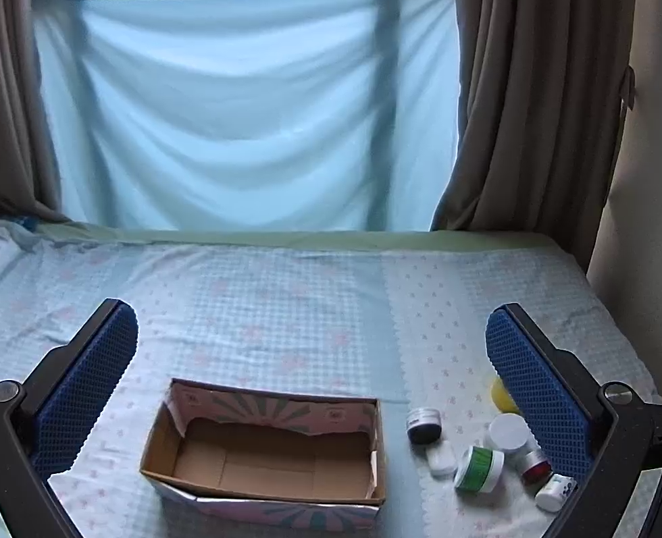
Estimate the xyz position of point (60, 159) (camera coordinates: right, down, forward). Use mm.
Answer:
(-934, -335, 1174)

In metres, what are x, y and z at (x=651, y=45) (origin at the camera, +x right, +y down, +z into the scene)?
(0.802, -0.487, 0.676)

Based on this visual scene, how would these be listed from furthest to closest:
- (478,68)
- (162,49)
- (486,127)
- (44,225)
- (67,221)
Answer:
(67,221), (44,225), (162,49), (486,127), (478,68)

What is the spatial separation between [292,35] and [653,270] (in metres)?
1.120

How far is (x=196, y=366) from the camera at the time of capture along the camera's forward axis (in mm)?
729

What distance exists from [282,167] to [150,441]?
884 mm

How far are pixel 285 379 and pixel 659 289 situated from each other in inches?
34.83

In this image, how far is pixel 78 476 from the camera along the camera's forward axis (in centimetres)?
51.6

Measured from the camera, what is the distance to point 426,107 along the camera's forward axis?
3.542ft

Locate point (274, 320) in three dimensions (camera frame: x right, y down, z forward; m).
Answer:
(-0.112, 0.106, 0.829)

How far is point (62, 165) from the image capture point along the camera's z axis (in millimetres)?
1188

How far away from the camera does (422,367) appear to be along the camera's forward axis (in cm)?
73.9

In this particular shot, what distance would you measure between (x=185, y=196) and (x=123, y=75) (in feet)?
1.395

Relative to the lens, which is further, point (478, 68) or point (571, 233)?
point (571, 233)

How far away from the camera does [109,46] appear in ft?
3.112

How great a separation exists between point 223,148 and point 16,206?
700 millimetres

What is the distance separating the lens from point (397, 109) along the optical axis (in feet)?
3.560

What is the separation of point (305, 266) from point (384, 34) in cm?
63.5

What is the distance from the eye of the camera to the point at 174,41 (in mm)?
954

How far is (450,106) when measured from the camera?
1.075 metres

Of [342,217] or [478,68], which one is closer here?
[478,68]

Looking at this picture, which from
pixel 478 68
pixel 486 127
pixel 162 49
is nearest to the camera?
pixel 478 68

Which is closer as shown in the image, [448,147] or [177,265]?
[177,265]
